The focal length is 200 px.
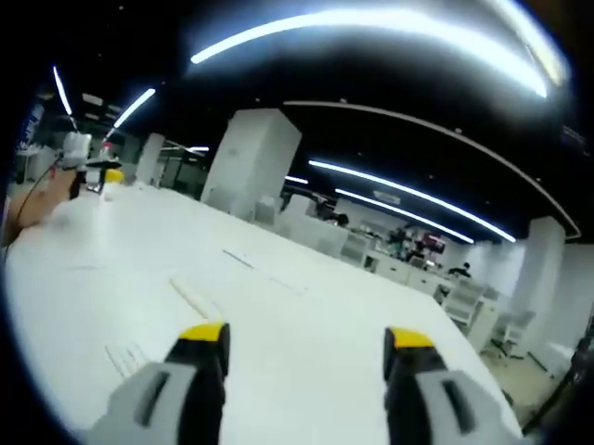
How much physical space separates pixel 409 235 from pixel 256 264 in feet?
14.252

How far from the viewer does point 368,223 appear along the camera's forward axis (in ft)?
14.149

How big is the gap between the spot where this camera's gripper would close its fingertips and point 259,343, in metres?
0.121

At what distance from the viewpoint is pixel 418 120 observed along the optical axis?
2.061 m

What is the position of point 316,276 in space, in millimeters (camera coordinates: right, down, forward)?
(35, 119, 570)

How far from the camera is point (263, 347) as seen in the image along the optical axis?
0.197m

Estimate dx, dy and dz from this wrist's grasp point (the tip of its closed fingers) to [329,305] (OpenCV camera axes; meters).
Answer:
(0.042, 0.088, 0.260)

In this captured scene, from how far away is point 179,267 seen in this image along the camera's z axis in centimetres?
29.8

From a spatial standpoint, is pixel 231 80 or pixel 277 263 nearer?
pixel 277 263

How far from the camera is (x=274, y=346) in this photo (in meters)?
0.206

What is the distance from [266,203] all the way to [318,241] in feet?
5.717

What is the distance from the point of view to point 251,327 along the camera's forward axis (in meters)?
0.226

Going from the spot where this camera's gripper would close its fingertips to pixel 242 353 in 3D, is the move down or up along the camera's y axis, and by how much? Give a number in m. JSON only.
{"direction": "down", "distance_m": 0.069}

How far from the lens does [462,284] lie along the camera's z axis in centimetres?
171.7

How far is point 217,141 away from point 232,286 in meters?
4.692

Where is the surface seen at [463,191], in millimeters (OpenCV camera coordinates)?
(3488, -996, 3125)

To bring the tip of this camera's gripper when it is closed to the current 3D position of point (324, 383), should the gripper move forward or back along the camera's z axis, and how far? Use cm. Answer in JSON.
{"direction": "forward", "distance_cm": 3.7}

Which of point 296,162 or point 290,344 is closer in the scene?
point 290,344

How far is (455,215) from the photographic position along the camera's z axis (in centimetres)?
372.2

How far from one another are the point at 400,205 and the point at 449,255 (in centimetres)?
177.7

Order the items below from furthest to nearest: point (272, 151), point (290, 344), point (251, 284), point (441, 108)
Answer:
1. point (272, 151)
2. point (441, 108)
3. point (251, 284)
4. point (290, 344)

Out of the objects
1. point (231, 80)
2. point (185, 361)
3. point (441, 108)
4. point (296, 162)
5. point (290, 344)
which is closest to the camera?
point (185, 361)

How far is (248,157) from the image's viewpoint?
305.9cm

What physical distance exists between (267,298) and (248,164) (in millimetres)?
3162

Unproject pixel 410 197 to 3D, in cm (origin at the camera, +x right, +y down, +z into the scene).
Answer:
(244.7, -89.5, 394.9)

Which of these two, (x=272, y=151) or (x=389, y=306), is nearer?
(x=389, y=306)

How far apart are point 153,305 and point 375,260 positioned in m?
2.312
